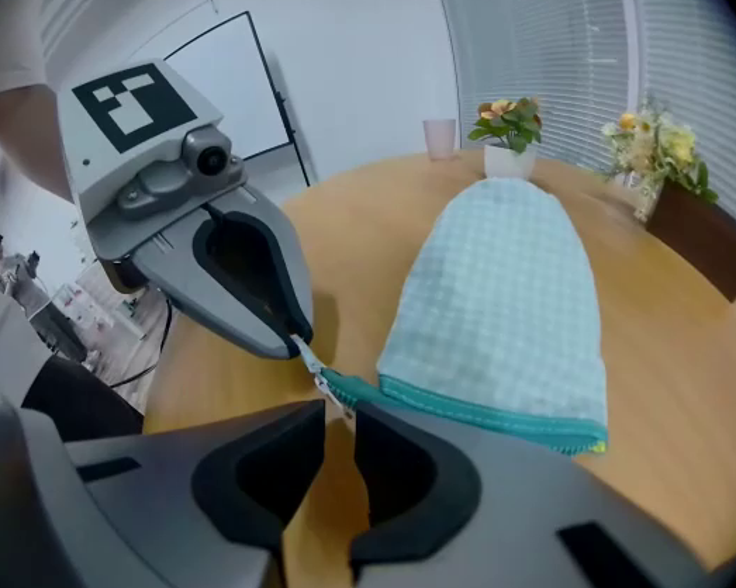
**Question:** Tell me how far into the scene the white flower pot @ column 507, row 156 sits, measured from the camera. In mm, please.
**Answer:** 272 mm

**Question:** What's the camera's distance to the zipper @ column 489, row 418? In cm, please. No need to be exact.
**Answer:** 10 cm

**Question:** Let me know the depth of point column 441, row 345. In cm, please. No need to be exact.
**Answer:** 12 cm

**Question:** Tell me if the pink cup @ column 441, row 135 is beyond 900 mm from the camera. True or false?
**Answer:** false

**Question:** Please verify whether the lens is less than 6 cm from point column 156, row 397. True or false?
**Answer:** false

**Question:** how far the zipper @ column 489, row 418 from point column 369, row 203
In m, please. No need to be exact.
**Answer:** 0.33 m

